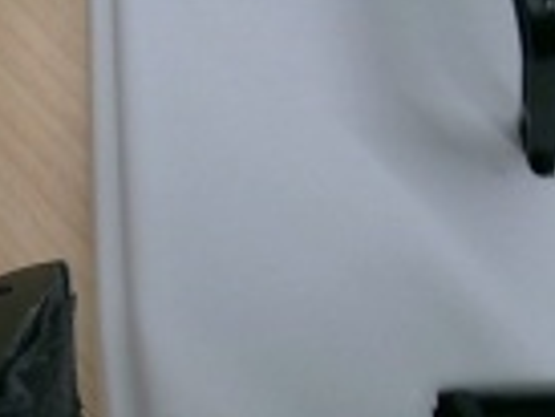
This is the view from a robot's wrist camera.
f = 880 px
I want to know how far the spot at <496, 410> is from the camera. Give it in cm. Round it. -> 15
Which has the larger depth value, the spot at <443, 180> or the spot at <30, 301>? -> spot at <443, 180>
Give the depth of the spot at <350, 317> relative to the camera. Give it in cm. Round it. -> 16
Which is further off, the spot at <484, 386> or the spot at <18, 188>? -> spot at <18, 188>
